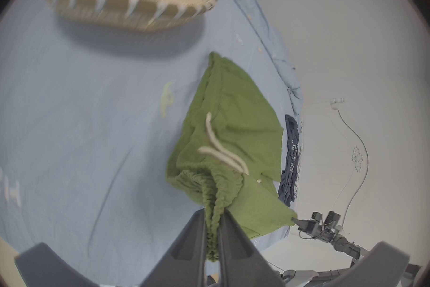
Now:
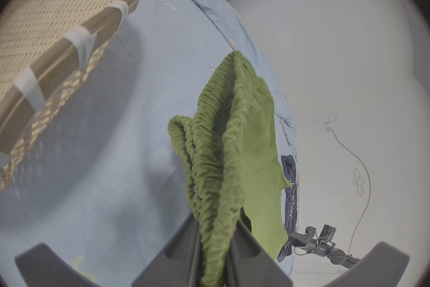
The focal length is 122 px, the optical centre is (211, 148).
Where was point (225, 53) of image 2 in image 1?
[243, 24]
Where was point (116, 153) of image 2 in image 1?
[196, 51]
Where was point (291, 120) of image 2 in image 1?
[297, 90]
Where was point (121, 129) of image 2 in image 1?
[198, 44]
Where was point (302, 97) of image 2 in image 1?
[313, 77]
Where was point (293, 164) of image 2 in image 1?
[296, 126]
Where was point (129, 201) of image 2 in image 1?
[200, 71]
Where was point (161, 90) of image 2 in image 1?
[212, 35]
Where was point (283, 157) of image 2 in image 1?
[286, 116]
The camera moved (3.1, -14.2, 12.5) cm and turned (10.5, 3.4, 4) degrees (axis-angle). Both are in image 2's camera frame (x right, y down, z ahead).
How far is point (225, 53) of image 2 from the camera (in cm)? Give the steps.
Same point in image 1: (243, 24)
Lens distortion: too large to triangulate
Depth by eye ≈ 30.6 cm
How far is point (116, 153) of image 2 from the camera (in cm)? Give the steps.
Same point in image 1: (196, 51)
Lens distortion: too large to triangulate
Depth by eye ≈ 8.8 cm
